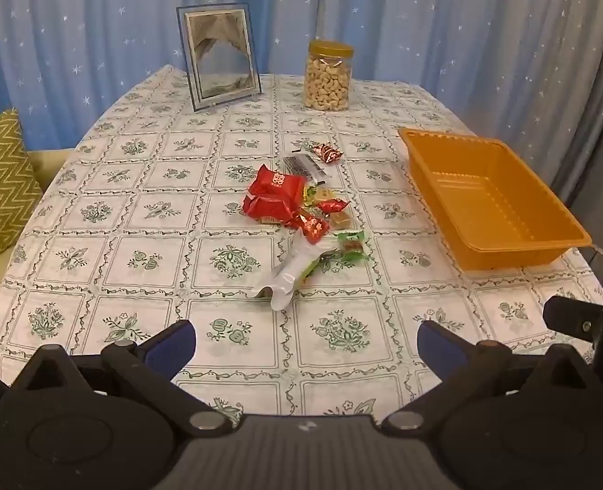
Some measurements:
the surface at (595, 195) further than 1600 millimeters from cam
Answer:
nope
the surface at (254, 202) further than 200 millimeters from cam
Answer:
yep
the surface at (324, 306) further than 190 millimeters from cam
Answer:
yep
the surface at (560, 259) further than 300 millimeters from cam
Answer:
yep
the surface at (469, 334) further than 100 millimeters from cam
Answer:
yep
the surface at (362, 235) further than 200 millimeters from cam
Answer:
yep
